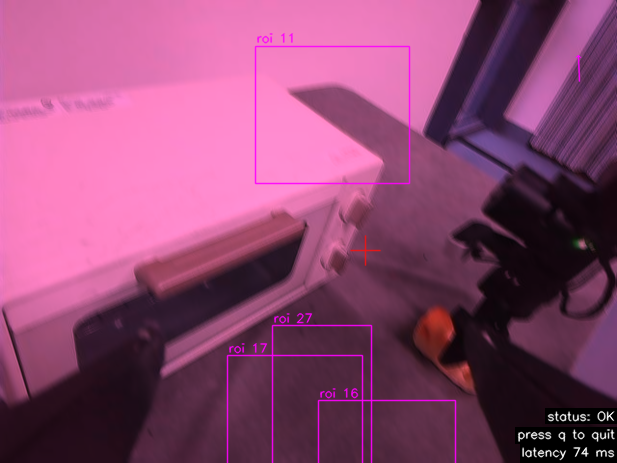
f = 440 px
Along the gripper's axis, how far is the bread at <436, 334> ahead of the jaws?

0.341 m

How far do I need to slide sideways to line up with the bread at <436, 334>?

right: 0.142 m

